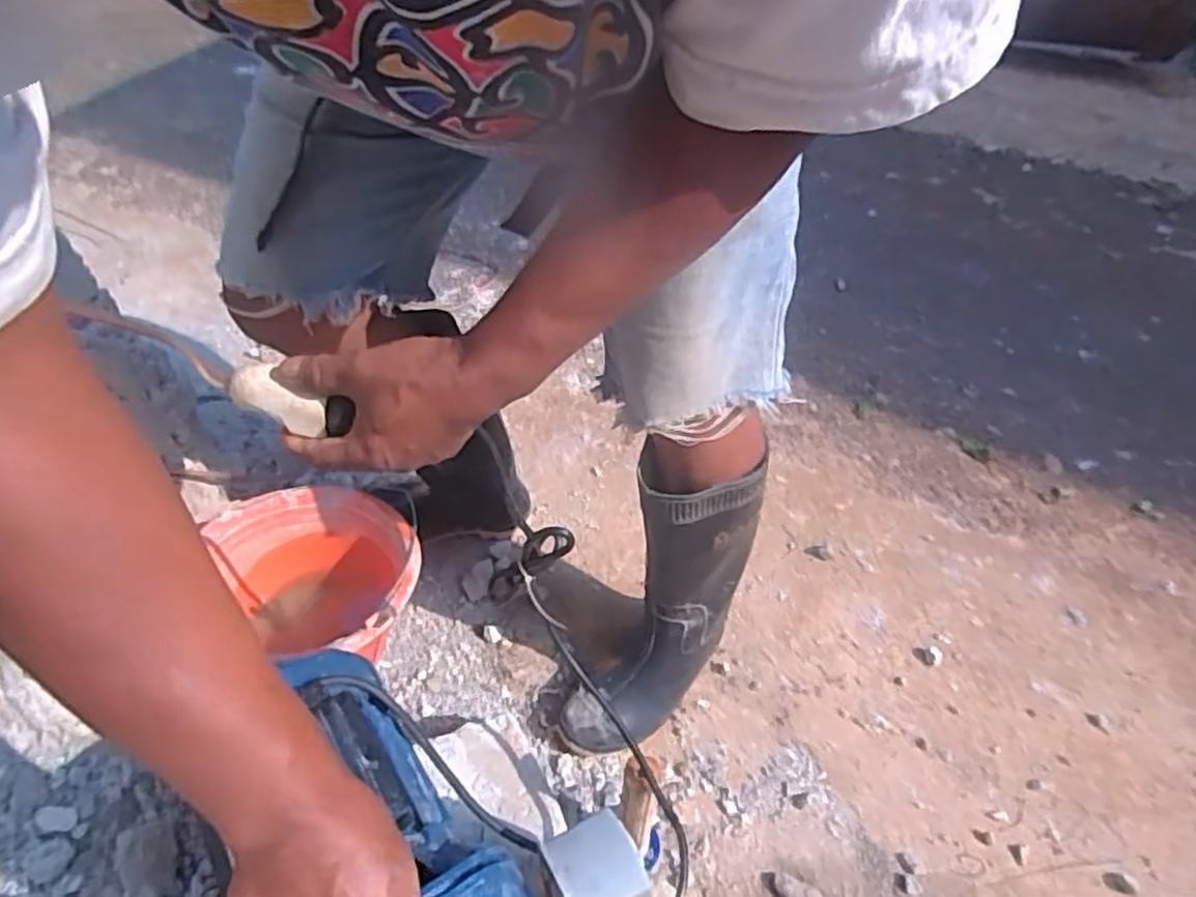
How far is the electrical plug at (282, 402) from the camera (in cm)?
45.7
